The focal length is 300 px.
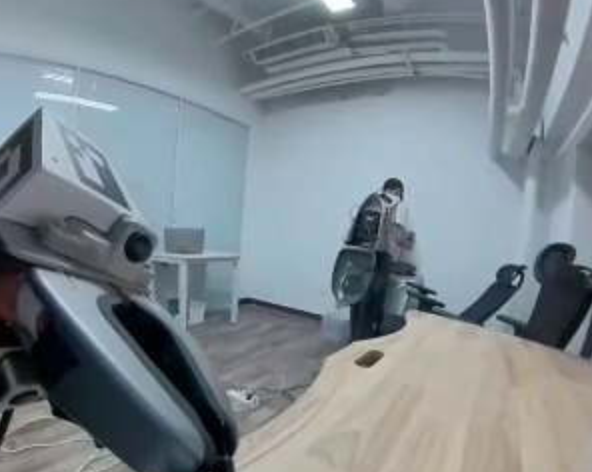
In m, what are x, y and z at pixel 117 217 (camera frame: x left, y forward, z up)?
(0.096, 0.152, 0.015)

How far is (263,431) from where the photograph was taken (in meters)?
0.289

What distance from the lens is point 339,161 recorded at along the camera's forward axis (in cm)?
370.0

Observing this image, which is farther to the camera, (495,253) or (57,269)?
(495,253)

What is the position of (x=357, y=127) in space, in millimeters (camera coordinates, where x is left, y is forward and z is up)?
(-706, 3630, 1253)

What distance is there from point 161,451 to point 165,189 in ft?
10.923

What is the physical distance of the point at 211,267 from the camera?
11.302ft

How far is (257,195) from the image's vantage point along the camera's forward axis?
4.171 meters

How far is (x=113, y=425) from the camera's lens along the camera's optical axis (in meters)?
0.072

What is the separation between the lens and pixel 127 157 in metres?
2.669

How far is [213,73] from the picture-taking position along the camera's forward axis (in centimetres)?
354.5

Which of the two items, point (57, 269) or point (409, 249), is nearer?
point (57, 269)

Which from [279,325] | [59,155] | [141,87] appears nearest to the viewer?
[59,155]

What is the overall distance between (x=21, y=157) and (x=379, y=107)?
384.3 centimetres

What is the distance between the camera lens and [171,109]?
308.8cm

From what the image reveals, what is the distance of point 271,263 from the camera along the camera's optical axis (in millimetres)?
4026

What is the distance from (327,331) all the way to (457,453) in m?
2.967

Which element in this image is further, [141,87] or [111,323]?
[141,87]

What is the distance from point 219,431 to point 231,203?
3.998 meters

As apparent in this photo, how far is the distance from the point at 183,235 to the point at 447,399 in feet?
8.845

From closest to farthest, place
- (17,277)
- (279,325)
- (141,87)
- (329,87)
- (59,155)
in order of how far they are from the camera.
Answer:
(17,277) → (59,155) → (141,87) → (279,325) → (329,87)

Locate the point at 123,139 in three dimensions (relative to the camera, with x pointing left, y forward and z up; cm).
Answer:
(155.4, 263.1, 100.5)

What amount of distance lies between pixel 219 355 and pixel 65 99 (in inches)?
101.65
